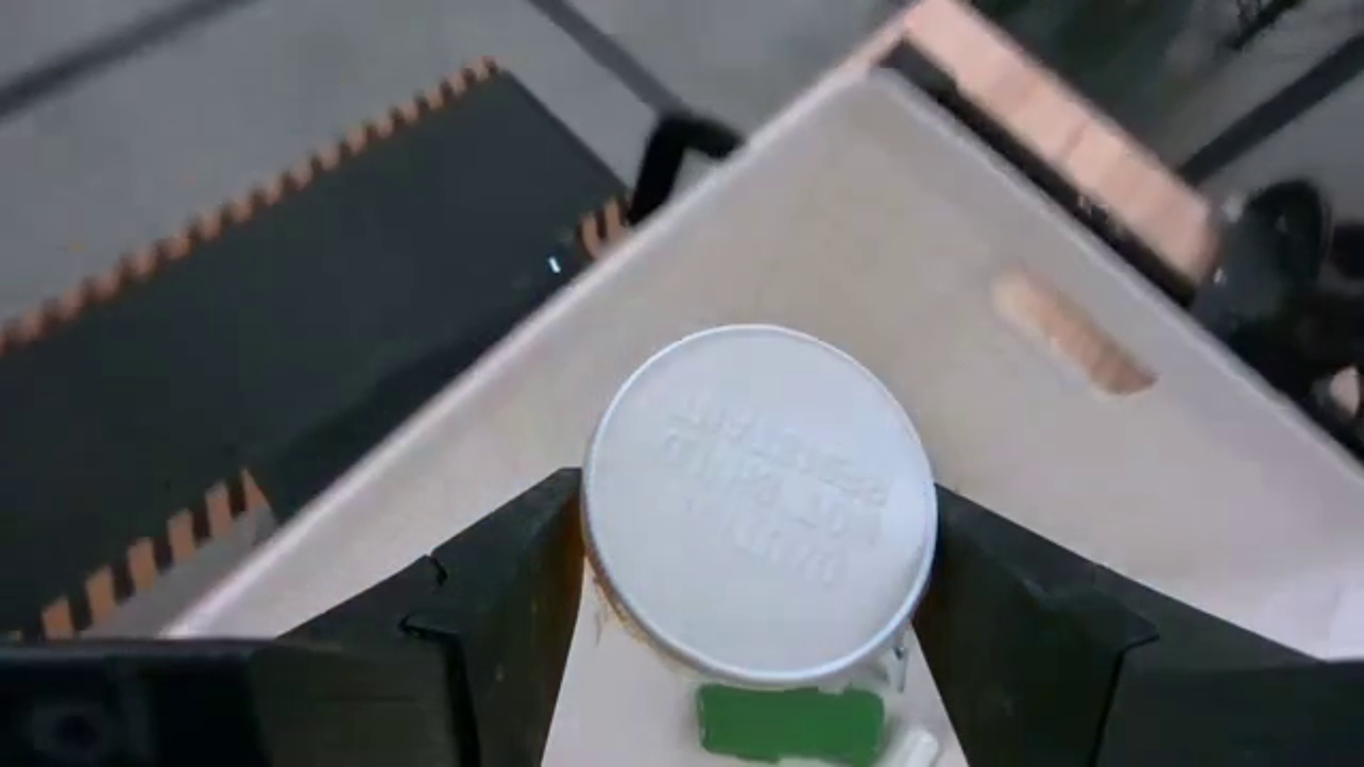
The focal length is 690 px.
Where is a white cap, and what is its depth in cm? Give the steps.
Location: (759, 508)
Opposite edges: (760, 327), (760, 684)
Apparent size = 684 - 327 = 357 px
True size: about 4.5 cm
Distance = focal length * true size / apparent size = 690 * 4.5 / 357 = 8.7 cm
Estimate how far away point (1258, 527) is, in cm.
29.5
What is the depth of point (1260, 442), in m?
0.275
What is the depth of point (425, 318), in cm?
43.5
